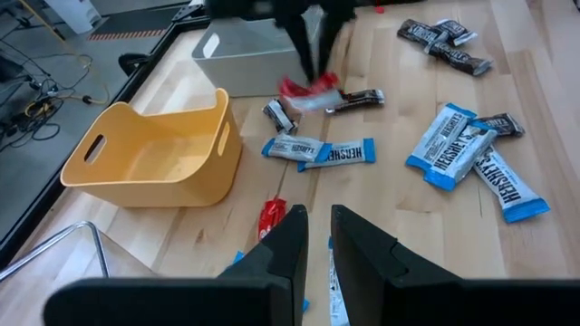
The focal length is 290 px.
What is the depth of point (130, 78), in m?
0.579
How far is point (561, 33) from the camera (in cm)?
38.3
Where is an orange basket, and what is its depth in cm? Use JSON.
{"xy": [149, 161], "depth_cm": 43.7}
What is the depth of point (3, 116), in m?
2.364
